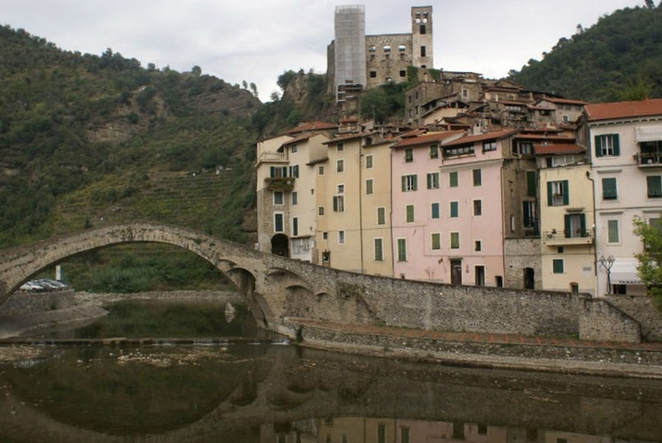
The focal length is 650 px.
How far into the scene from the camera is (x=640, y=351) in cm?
2516

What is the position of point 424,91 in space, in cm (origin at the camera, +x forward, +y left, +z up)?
(6060, -874, 1219)

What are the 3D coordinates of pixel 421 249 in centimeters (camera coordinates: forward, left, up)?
(3684, -517, -158)

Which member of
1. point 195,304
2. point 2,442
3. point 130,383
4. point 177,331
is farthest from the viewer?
point 195,304

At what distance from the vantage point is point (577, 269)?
30.8m

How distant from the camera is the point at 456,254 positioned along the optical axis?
35327 mm

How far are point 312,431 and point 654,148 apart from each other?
20446 millimetres

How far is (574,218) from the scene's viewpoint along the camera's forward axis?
3089cm

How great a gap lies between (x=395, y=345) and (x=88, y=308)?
33917mm

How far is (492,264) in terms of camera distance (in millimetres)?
33907

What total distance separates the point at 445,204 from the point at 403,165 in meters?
3.81

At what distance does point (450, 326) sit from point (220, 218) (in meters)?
45.1

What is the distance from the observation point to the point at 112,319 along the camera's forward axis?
167 ft

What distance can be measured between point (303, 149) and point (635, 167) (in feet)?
69.4

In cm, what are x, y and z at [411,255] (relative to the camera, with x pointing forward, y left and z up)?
(3727, -466, -197)

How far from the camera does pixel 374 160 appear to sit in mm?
39563

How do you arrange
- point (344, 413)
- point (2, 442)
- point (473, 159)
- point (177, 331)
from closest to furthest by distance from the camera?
point (2, 442)
point (344, 413)
point (473, 159)
point (177, 331)

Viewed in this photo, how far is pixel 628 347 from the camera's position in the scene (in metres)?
26.0

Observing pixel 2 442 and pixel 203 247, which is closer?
pixel 2 442

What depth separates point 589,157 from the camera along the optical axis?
30839 mm

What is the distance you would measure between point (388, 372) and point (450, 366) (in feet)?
9.22

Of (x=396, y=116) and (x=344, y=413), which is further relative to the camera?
(x=396, y=116)
